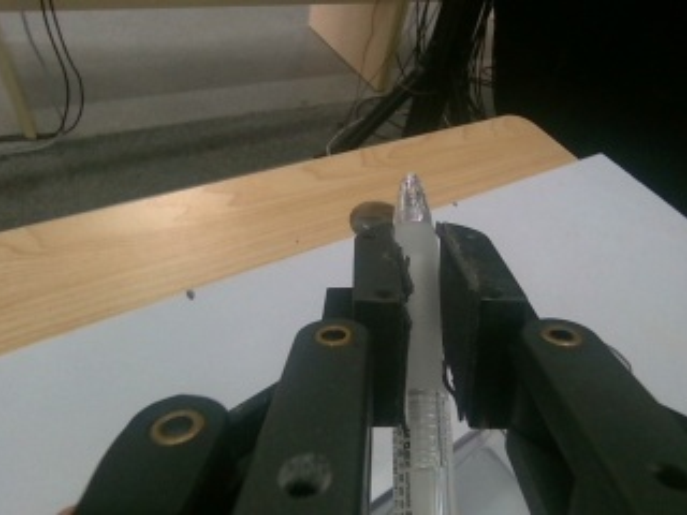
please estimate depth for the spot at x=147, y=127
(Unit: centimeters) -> ~143.1 cm
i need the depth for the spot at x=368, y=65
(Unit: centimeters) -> ~177.6 cm
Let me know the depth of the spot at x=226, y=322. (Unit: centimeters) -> ~25.2 cm
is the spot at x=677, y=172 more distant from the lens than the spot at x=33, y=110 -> no
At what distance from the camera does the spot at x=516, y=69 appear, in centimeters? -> ~116.3 cm
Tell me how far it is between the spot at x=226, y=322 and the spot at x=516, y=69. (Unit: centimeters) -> ~116.2 cm
